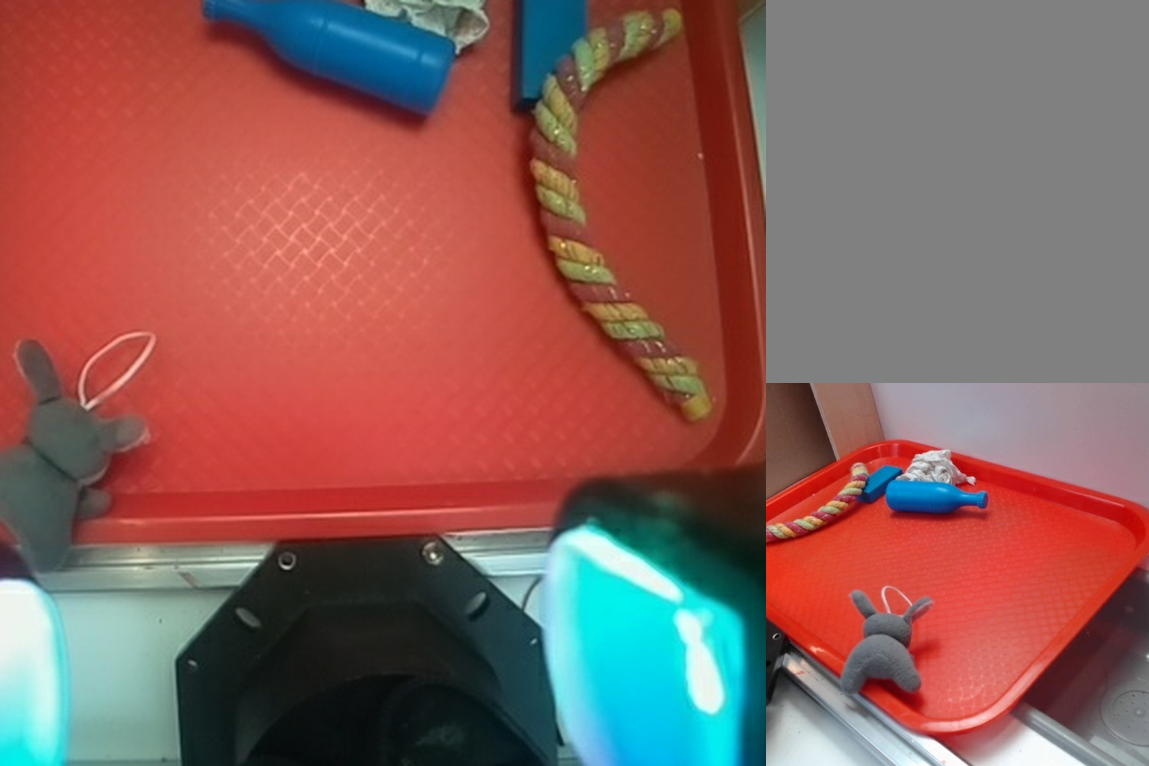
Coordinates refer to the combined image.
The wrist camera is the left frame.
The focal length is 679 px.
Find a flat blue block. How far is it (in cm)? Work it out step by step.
Position in the image: (547, 40)
Endpoints: (515, 43), (572, 43)
Size in the image = 572 - 515 = 57 px
True size ≈ 2.5 cm
Distance = focal length * true size / size in the image = 679 * 2.5 / 57 = 29.8 cm
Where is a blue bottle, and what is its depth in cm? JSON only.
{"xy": [339, 45], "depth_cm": 27.1}
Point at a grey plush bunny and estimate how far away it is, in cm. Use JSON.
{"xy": [52, 457], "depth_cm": 25.7}
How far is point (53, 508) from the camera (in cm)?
26.1
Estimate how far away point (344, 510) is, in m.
0.270
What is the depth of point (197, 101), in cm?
29.7
